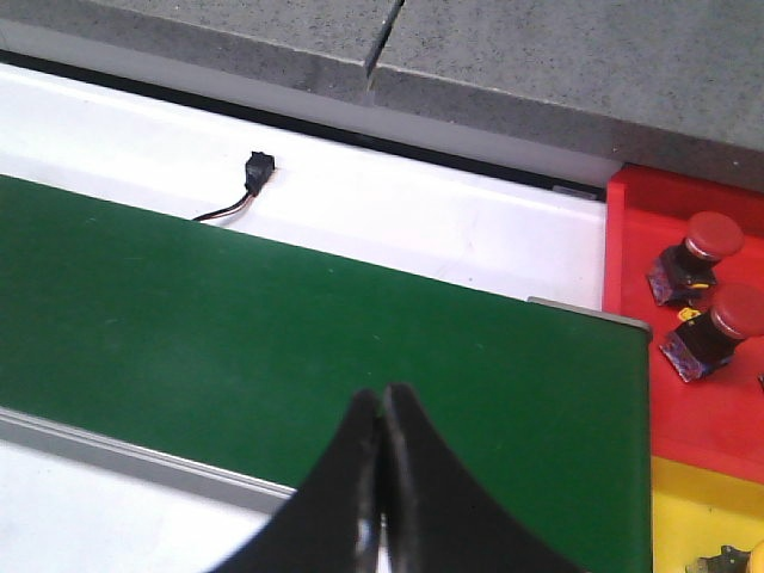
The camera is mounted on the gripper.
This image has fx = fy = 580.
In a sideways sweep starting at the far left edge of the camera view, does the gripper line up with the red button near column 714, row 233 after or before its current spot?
after
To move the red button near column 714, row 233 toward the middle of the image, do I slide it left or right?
left
